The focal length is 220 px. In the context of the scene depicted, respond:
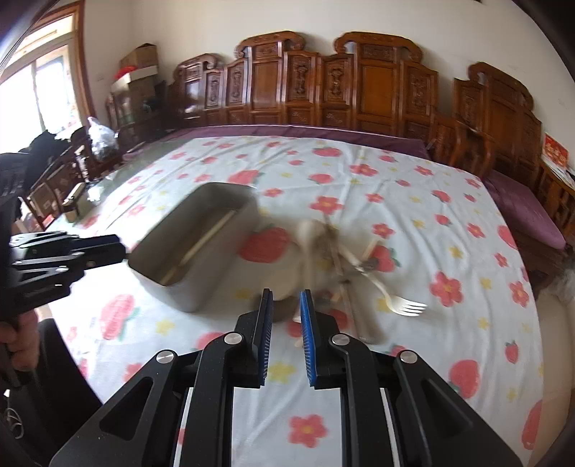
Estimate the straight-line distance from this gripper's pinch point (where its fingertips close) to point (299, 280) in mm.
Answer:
142

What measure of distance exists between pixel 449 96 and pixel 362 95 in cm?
53.6

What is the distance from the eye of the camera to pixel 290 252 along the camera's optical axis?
1.007 ft

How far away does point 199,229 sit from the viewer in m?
0.35

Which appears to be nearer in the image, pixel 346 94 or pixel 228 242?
pixel 228 242

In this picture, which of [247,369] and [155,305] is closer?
[247,369]

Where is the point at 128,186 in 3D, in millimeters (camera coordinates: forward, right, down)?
(553, -498, -176)

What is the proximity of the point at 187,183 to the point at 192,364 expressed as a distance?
20.20 inches

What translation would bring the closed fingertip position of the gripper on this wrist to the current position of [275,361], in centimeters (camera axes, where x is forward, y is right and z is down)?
(6.8, -1.2, 8.2)

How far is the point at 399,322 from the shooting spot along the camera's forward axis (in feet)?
0.70

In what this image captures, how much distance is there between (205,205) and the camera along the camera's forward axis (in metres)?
0.38

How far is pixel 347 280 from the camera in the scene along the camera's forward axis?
263 mm

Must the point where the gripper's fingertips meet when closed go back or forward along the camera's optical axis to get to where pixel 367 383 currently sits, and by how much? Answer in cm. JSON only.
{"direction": "back", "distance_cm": 7.4}

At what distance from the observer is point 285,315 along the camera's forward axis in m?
0.24

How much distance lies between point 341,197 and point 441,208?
0.21 meters

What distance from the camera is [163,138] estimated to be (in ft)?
4.58

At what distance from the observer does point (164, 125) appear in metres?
1.59

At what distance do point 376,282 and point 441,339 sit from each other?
111 mm

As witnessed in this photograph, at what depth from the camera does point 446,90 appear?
769 mm

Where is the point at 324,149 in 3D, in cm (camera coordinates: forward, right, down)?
(58.5, 10.8, -26.4)

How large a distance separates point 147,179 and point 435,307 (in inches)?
29.49

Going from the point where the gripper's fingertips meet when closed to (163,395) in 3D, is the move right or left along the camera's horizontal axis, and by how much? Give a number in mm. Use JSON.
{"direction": "left", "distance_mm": 40}

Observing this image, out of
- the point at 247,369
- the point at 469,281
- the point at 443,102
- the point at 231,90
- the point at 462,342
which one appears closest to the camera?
the point at 247,369

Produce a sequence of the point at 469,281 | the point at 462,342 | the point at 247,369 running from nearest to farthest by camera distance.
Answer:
1. the point at 247,369
2. the point at 462,342
3. the point at 469,281

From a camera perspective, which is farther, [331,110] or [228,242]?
[331,110]

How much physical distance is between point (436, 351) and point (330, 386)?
19.9 cm

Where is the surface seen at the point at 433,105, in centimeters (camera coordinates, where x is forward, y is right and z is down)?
(83.2, 80.3, -74.8)
